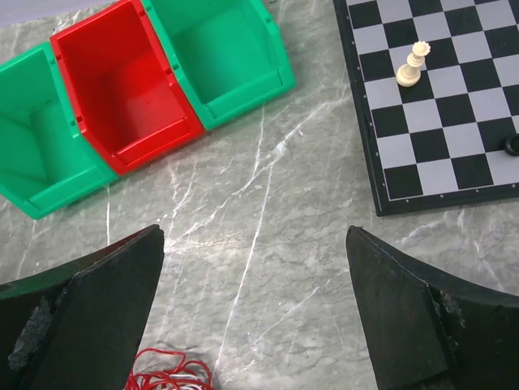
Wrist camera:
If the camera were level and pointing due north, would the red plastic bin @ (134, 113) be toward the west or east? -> west
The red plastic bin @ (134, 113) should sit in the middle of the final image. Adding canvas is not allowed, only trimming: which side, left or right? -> right
